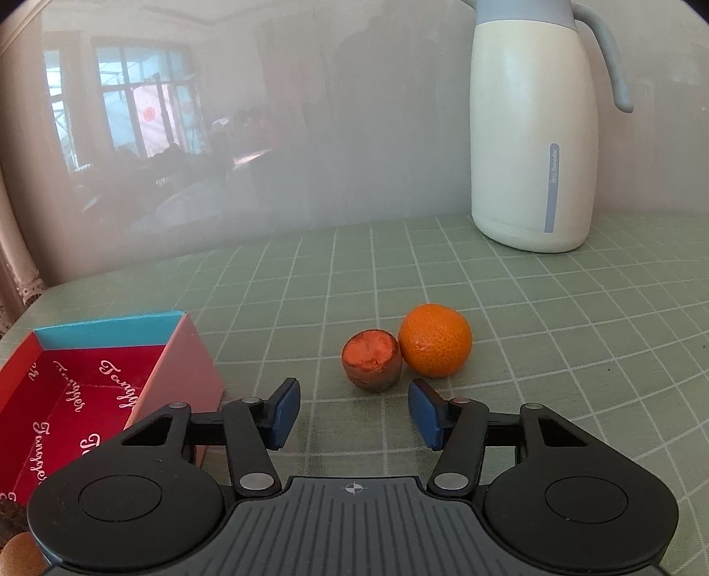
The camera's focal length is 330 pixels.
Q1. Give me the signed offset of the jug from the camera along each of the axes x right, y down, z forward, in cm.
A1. (14.5, -13.9, 21.2)

